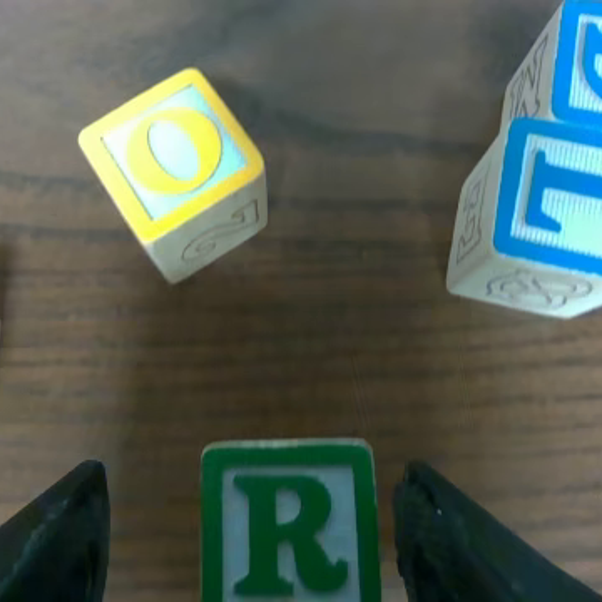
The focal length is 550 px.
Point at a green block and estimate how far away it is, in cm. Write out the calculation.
Location: (290, 500)
Edge pixels: (203, 520), (377, 520)
Span in the image = 377 - 203 = 174 px
Physical span ≈ 2.9 cm
Distance from the camera = focal length × physical span / span in the image = 550 × 2.9 / 174 = 9.2 cm
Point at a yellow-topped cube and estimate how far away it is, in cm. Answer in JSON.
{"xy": [171, 151], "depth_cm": 10.8}
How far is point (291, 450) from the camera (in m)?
0.09
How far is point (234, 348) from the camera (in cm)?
12.9
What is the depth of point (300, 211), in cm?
13.6
